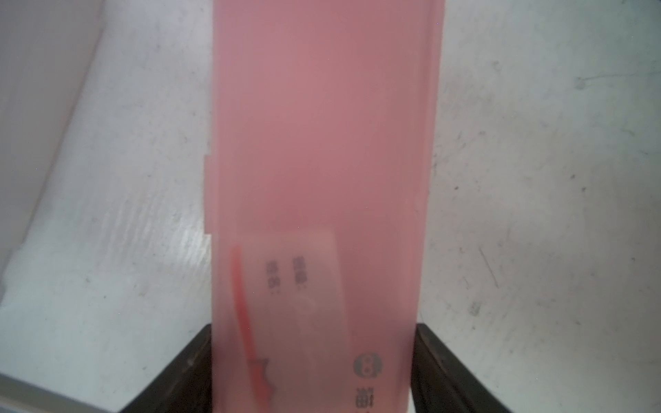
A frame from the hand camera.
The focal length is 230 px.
(1) Is the camera more than 4.1 cm away from the spot at (x=139, y=130)? Format: JSON
Solution: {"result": true}
(2) Tell me the distance between the spot at (x=484, y=199) and the spot at (x=139, y=130). Answer in cm. Format: JSON
Solution: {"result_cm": 14}
(3) Depth to the spot at (x=150, y=131), please. Answer in cm. Format: JSON
Solution: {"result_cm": 9}
